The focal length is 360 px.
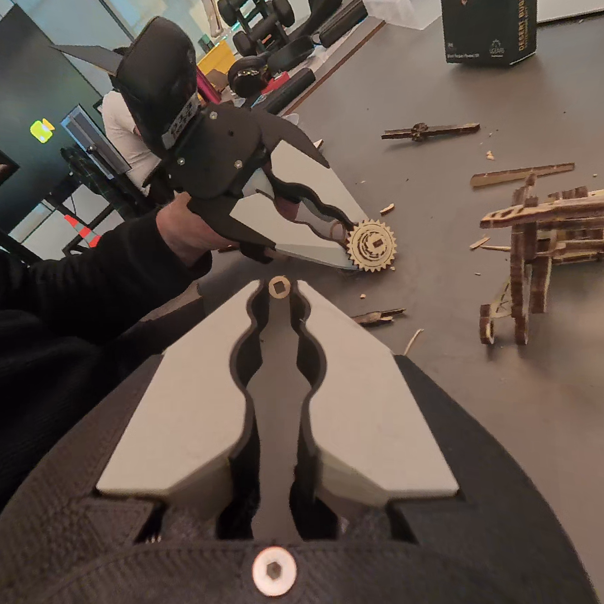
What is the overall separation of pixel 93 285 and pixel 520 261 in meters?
0.329

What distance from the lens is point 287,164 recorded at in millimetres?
262

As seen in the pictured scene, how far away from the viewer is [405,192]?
29.5 centimetres

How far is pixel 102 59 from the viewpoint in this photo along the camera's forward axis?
191 mm

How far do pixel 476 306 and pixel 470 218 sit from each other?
0.071m

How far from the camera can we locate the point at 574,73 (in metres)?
0.269

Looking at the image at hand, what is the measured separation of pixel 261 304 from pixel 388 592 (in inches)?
3.45

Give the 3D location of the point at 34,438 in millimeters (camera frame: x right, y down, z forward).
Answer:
(-158, 81, 200)

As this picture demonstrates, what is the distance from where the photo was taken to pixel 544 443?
0.136m

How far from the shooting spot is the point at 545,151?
0.773 feet

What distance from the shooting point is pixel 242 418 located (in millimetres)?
75

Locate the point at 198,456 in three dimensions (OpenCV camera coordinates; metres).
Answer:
(-0.020, 0.029, 0.066)

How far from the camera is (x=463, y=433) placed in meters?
0.075

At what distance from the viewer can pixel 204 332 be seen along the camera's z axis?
3.96 inches

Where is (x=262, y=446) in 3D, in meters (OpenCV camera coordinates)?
(-0.024, 0.086, 0.209)
